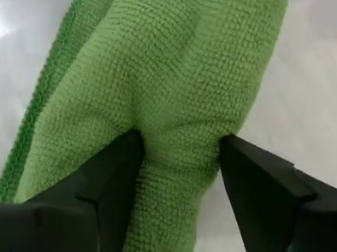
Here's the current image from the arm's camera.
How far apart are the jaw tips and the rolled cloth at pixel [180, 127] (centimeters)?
About 1.5 centimeters.

